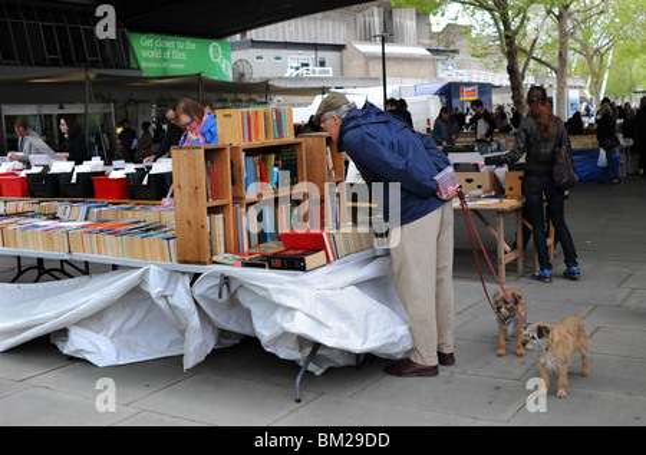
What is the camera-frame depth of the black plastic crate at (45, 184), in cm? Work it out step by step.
Edge pixels: (27, 184), (60, 184)
Real span parallel to the image plane ≈ 32.5 cm
Apparent span = 60 - 27 = 33 px
Focal length ≈ 760 px
Depth = focal length · real span / apparent span = 760 · 32.5 / 33 = 748.5 cm
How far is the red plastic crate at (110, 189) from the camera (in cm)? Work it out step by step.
Edge pixels: (93, 188), (127, 188)
Real span parallel to the image plane ≈ 31.7 cm
Apparent span = 127 - 93 = 34 px
Depth = focal length · real span / apparent span = 760 · 31.7 / 34 = 708.6 cm
